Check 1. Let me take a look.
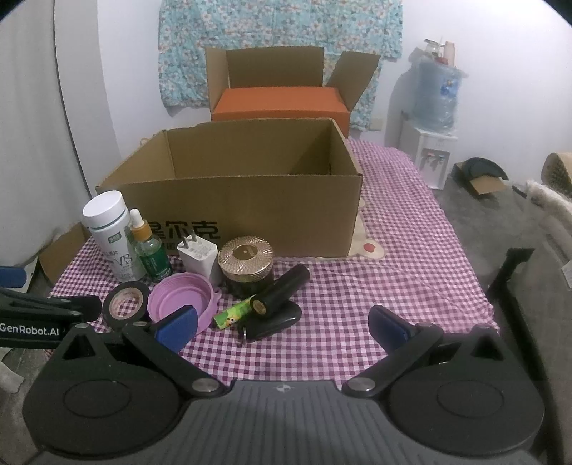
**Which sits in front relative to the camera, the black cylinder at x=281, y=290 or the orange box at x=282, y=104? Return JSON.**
{"estimate": "black cylinder"}

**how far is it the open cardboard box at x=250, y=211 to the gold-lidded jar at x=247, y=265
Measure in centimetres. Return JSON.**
{"estimate_cm": 5.9}

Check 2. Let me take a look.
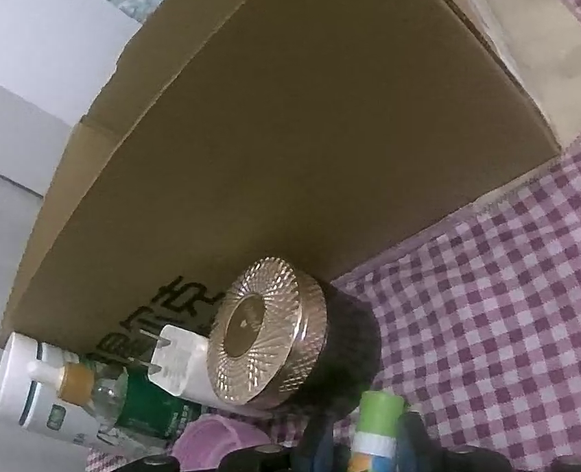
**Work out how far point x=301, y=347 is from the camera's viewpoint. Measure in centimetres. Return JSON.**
{"estimate_cm": 16.3}

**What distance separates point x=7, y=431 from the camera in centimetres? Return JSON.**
{"estimate_cm": 100.8}

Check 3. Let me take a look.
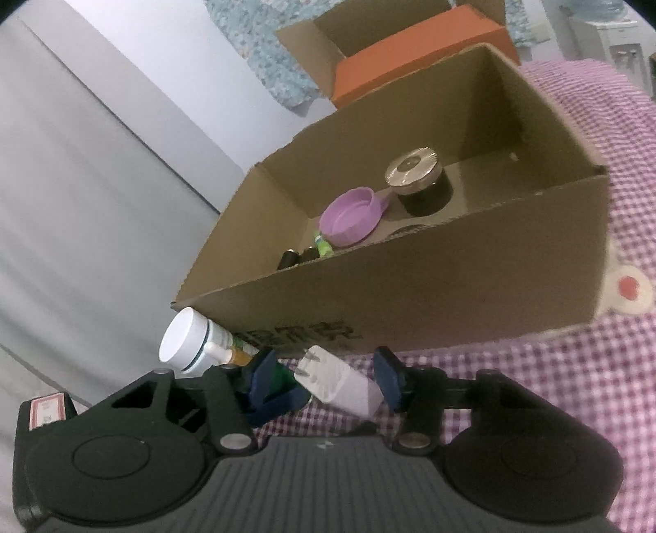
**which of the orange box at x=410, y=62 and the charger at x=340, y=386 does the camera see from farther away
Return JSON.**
{"estimate": "orange box"}

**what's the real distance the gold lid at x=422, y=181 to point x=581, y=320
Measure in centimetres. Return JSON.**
{"estimate_cm": 17.3}

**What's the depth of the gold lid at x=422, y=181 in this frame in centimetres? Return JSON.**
{"estimate_cm": 24.8}

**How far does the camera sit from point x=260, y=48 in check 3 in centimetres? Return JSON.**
{"estimate_cm": 110.8}

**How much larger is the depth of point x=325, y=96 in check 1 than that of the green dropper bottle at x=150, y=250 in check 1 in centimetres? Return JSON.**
{"estimate_cm": 52.8}

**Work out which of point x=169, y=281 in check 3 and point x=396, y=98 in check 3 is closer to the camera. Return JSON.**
{"estimate": "point x=396, y=98 in check 3"}

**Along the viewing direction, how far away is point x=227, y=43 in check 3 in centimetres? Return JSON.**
{"estimate_cm": 107.0}

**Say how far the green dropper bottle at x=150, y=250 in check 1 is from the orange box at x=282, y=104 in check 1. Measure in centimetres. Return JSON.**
{"estimate_cm": 67.0}

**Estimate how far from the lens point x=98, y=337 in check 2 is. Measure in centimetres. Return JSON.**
{"estimate_cm": 27.1}

